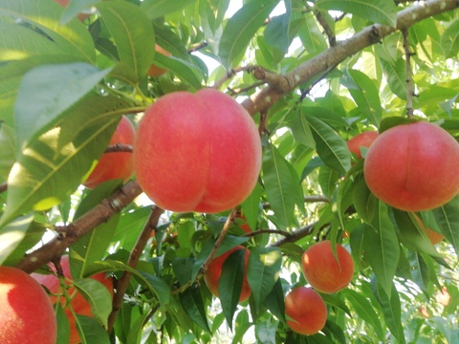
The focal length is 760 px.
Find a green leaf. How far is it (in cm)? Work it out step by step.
Pixel: (51, 96)
Edge pixels: (16, 126), (89, 64)
Size in the image = √((89 - 16)² + (126 - 64)²) = 96 px
Actual size ≈ 4.7 cm
Distance = focal length × actual size / size in the image = 760 × 4.7 / 96 = 37.2 cm
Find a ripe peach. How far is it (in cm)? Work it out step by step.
Pixel: (197, 152)
Edge pixels: (134, 143), (260, 161)
Size in the image = √((260 - 134)² + (161 - 143)²) = 127 px
Actual size ≈ 7.8 cm
Distance = focal length × actual size / size in the image = 760 × 7.8 / 127 = 46.7 cm
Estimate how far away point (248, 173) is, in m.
0.480
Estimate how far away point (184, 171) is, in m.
0.458
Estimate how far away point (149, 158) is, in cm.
46.1
